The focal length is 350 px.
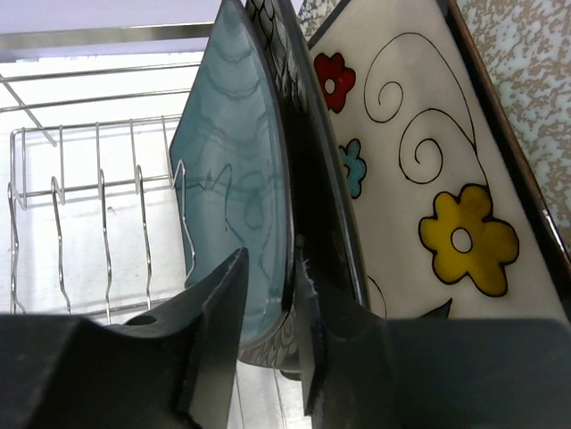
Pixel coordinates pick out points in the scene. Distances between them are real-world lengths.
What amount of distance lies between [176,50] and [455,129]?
1.081 feet

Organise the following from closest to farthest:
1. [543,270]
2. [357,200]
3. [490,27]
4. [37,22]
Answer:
[543,270], [490,27], [357,200], [37,22]

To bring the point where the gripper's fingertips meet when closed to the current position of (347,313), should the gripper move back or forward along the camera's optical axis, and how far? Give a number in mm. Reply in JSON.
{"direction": "back", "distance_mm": 68}

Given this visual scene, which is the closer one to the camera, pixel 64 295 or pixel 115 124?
pixel 64 295

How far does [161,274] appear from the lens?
0.31m

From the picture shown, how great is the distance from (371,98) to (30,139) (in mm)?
323

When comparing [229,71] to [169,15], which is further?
[169,15]

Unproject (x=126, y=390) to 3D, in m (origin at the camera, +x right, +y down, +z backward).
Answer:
(-0.021, 0.022, -0.046)

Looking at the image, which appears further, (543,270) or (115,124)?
(115,124)

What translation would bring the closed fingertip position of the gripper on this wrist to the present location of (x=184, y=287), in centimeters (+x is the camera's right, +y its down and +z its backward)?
(-8.2, 4.2, -15.5)

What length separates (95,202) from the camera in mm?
322

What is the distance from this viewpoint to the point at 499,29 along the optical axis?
156 mm

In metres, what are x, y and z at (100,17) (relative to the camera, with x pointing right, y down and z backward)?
(-0.178, -0.194, -0.332)

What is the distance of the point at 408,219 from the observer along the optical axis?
18.0 cm

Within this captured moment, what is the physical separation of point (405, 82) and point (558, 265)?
109 mm

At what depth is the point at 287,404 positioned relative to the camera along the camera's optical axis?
29.6 cm

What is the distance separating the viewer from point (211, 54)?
0.20 meters

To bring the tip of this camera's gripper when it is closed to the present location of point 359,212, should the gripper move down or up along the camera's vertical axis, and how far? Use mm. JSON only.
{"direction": "up", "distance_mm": 21}

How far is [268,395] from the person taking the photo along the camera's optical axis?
29.6cm

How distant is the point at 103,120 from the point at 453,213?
33.4cm

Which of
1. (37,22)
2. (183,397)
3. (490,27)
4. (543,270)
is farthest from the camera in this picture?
(37,22)

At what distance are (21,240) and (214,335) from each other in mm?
310

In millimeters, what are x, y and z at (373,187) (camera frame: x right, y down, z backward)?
(50, -19, -200)

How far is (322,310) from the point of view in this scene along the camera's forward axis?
83mm

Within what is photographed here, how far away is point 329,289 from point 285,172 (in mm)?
55

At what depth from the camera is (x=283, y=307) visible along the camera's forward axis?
0.436 ft

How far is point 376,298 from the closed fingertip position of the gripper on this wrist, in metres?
0.08
